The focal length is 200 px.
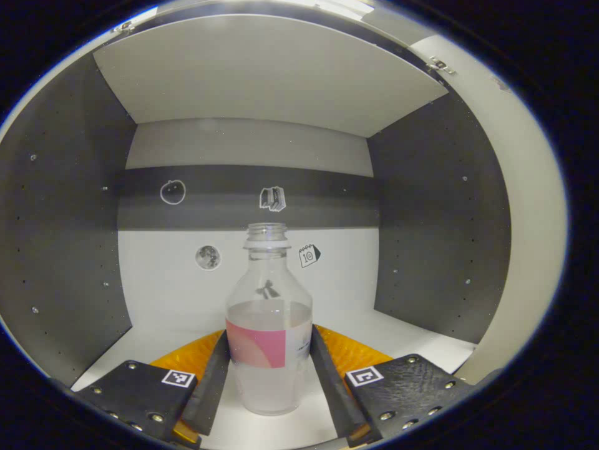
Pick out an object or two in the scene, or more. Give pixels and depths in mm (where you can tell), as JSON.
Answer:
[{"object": "cabinet", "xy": [52, 237]}, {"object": "white shelf", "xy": [413, 340], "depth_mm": 234}, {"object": "bottle", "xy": [269, 325], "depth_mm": 118}]

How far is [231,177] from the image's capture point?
0.985 ft

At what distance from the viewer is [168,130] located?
0.262 m

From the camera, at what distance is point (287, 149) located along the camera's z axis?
13.51 inches

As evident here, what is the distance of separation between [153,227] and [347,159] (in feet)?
1.287

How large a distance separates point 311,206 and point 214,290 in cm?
22.9

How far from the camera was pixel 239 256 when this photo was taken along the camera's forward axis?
11.67 inches

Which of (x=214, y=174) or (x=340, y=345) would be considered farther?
(x=214, y=174)

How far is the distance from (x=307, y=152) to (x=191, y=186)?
0.726 ft

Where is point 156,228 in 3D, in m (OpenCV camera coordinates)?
(-0.218, 0.005, 0.249)

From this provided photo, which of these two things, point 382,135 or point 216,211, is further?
point 382,135

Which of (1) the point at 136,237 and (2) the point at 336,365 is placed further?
(1) the point at 136,237

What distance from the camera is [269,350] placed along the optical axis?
0.377 ft

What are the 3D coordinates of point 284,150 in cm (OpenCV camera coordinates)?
(-2.3, -15.4, 34.1)

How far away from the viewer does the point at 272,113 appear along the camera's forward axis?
32.0 cm

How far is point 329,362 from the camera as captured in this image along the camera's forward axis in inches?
4.07

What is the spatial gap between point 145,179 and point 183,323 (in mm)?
280

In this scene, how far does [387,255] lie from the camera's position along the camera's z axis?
389 millimetres
